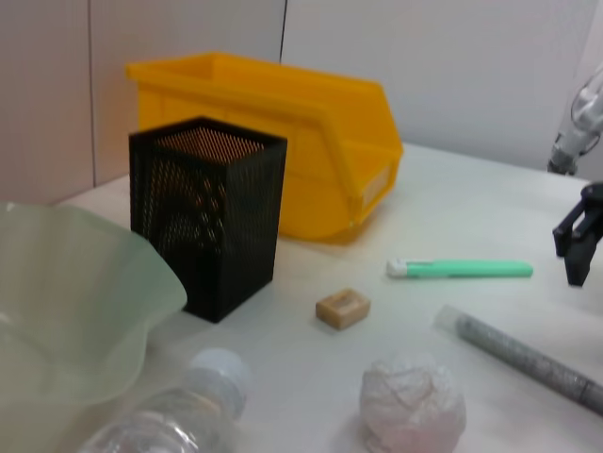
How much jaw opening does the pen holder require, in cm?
9.9 centimetres
